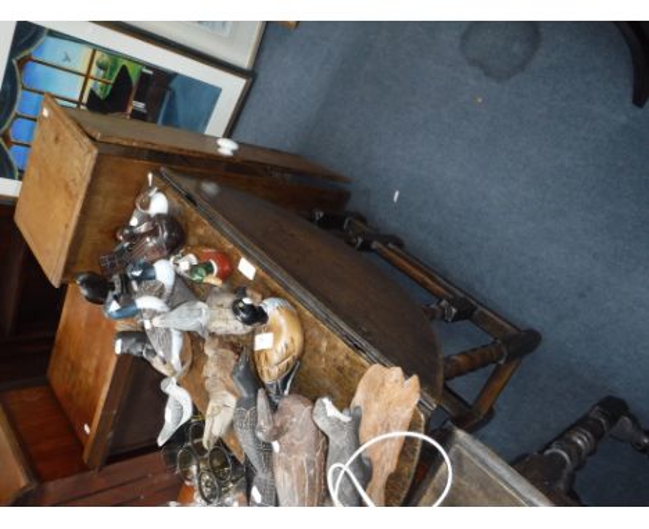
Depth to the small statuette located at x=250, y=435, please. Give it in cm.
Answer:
That's 111 centimeters.
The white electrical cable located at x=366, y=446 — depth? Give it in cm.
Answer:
About 96 centimeters from the camera.
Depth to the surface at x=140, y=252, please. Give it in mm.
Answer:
Around 1319 millimeters.
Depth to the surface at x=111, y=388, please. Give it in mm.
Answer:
Estimated at 1642 millimeters.
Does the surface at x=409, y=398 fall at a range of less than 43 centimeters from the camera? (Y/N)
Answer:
N
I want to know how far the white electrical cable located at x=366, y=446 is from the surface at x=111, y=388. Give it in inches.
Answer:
That's roughly 37 inches.
